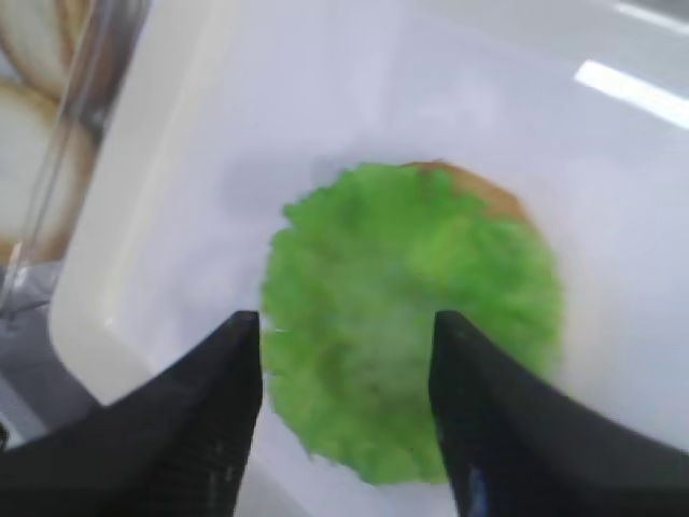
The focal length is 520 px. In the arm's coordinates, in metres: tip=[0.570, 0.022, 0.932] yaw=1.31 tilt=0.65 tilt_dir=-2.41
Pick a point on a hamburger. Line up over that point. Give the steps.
Hamburger: pixel (479, 189)
Going straight down, the gripper lands at: (449, 310)
Offset right in the picture ≈ 0.010 m
Offset up in the picture ≈ 0.041 m
Picture right, in the arm's axes = (cos(yaw), sin(yaw)) = (cos(1.31), sin(1.31)) = (0.258, 0.966)
Picture up, in the arm's axes = (-sin(yaw), cos(yaw)) = (-0.966, 0.258)
Move = offset right · picture right + offset up · picture up = 0.010 · (0.258, 0.966) + 0.041 · (-0.966, 0.258) = (-0.037, 0.020) m
New position = tip + move = (0.570, 0.022) + (-0.037, 0.020) = (0.533, 0.042) m
Distance to move = √((-0.037)² + 0.020²) = 0.042 m
Lined up to begin with (within 0.02 m)? 0.042 ≥ 0.02, so no
